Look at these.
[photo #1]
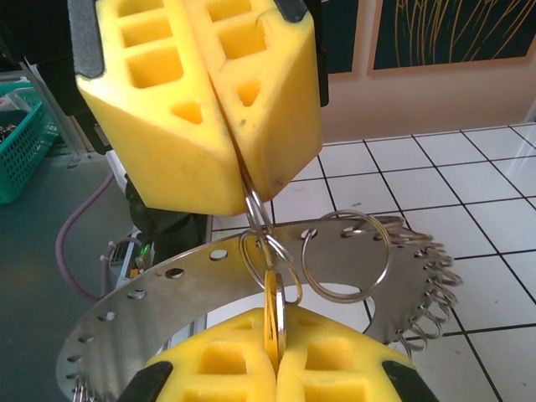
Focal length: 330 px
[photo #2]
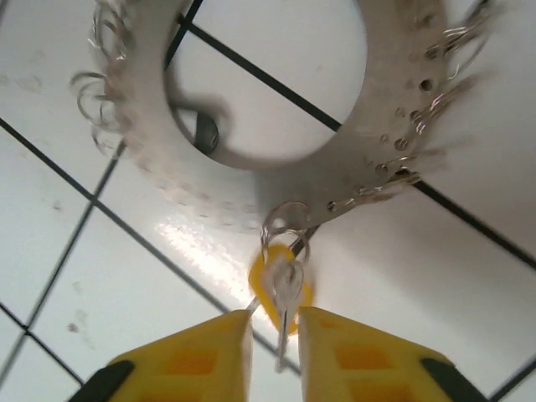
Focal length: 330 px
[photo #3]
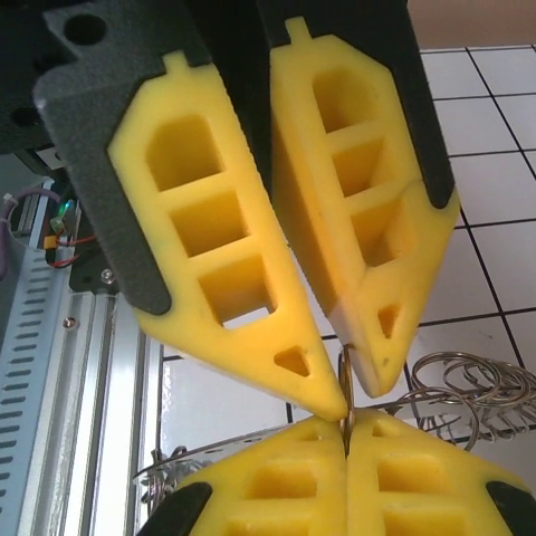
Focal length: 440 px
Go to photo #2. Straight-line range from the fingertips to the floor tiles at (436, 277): eight centimetres.
